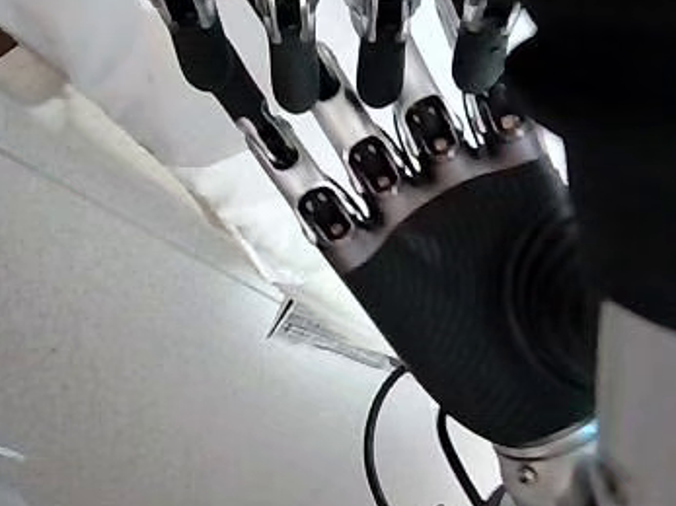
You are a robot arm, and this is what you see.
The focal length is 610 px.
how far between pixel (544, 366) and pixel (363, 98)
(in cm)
10.5 cm
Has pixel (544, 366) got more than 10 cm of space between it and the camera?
yes
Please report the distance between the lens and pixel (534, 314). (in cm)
19.7 cm
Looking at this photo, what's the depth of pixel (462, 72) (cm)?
18.7 cm
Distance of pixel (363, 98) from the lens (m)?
0.198 m
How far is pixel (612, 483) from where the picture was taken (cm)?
14.9 cm
